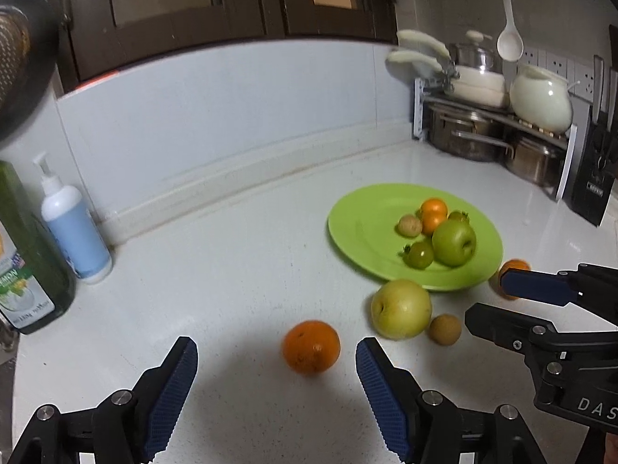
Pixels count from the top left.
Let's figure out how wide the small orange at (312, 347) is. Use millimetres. 42 mm
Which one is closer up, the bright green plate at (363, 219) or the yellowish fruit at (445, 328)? the yellowish fruit
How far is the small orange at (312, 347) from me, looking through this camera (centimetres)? 19.0 cm
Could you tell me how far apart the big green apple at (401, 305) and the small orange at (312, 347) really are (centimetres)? 7.3 cm
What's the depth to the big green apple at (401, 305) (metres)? 0.194 m
